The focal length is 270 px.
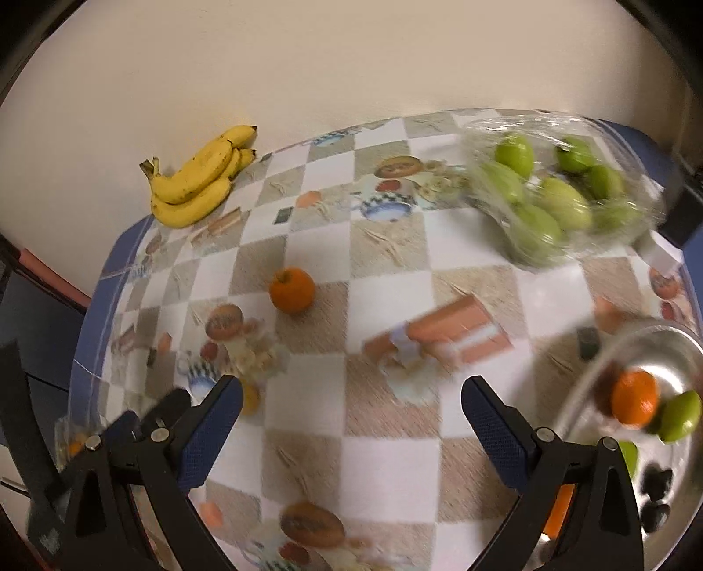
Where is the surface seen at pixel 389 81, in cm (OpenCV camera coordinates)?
(5.2, -28.7, 26.1)

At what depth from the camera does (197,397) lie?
22.1cm

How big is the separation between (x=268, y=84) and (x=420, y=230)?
0.299 metres

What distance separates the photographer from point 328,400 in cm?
18.3

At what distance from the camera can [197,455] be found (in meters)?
0.064

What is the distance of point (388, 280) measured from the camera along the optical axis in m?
0.207

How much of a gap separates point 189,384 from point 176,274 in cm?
16.2

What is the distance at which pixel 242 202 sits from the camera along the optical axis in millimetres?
327

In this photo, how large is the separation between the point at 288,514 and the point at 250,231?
284 mm

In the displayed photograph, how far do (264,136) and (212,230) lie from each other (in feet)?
0.555

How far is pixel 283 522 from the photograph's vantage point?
0.488 feet

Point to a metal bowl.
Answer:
(585,387)

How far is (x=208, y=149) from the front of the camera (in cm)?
31.1

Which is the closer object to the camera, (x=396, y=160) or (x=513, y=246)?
(x=513, y=246)

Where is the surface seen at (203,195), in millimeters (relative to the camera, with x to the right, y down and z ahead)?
(-211, -153, 326)

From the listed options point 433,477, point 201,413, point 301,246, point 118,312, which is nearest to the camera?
point 201,413

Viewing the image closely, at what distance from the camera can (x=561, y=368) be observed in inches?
5.40

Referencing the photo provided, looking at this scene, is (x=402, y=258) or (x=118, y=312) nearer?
(x=402, y=258)
